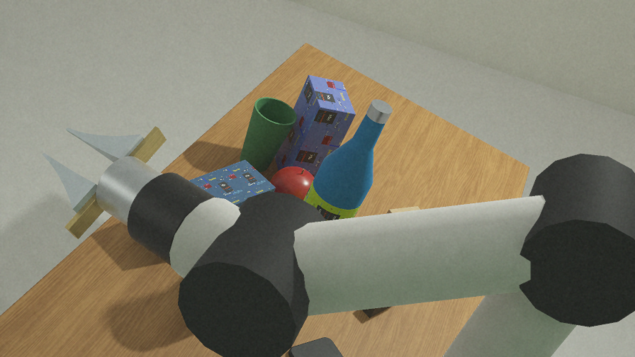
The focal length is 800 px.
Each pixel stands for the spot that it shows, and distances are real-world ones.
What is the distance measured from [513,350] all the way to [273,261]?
236mm

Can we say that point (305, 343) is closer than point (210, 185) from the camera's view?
Yes

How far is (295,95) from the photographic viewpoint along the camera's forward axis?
1.576 m

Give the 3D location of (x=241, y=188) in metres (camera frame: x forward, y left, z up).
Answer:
(1.179, 0.113, -0.015)

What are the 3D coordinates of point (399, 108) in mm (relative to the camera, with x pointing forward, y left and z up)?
(1699, -175, 150)

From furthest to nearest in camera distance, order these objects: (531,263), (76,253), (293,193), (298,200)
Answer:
(293,193) → (76,253) → (298,200) → (531,263)

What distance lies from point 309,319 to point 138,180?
0.480 metres

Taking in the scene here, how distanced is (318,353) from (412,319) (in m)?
0.197

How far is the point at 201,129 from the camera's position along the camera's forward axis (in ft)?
9.646

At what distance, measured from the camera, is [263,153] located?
131.0 cm

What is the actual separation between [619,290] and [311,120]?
28.13 inches

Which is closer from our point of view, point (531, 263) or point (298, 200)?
point (531, 263)

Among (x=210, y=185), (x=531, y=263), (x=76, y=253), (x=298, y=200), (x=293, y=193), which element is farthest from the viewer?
(x=293, y=193)

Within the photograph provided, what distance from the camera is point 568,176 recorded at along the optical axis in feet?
2.164

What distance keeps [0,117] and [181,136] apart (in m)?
0.609

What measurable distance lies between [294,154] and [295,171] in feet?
0.190

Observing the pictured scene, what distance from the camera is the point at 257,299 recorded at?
0.610 m

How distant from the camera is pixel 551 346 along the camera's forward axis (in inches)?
27.21

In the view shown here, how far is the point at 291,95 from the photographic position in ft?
5.158

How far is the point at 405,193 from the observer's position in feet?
4.789

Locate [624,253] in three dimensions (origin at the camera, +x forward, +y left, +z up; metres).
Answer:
(0.597, -0.230, -0.056)

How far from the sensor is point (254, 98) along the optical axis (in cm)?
151.2
